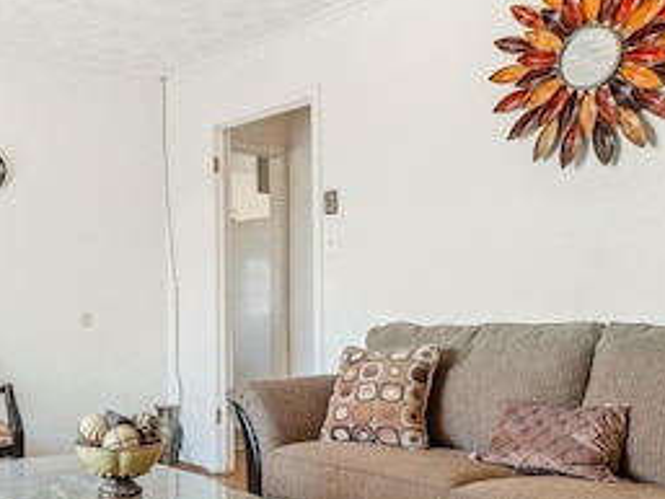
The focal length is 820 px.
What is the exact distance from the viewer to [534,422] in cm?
280

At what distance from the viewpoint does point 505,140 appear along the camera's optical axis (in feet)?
11.7

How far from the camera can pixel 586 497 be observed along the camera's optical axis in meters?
2.27

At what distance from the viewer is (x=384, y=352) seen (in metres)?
3.32

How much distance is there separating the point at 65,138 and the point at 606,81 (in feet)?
9.63

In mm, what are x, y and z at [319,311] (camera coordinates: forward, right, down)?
(4178, -88, 318)

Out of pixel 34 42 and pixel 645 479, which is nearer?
pixel 645 479

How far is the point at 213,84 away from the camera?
4934 millimetres

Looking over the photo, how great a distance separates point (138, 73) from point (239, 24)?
1007 mm

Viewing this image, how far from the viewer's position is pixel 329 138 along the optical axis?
4.19 metres

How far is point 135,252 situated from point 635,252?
2.91m

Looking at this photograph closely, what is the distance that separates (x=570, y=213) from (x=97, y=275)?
2728mm

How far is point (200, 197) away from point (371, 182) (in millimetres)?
1367

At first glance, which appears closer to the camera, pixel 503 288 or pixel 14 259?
pixel 503 288

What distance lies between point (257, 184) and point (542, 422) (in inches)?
145

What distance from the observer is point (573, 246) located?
3.35 m

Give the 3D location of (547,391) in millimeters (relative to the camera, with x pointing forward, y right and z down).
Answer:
(2952, 699, 493)

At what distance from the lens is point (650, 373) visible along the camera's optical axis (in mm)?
2750

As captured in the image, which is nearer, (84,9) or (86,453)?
(86,453)

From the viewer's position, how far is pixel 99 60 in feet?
15.6

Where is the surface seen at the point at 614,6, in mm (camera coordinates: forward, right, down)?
(3259, 950, -844)

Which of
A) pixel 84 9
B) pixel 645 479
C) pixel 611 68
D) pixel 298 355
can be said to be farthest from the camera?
pixel 298 355

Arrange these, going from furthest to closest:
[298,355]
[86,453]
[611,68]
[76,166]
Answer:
1. [298,355]
2. [76,166]
3. [611,68]
4. [86,453]
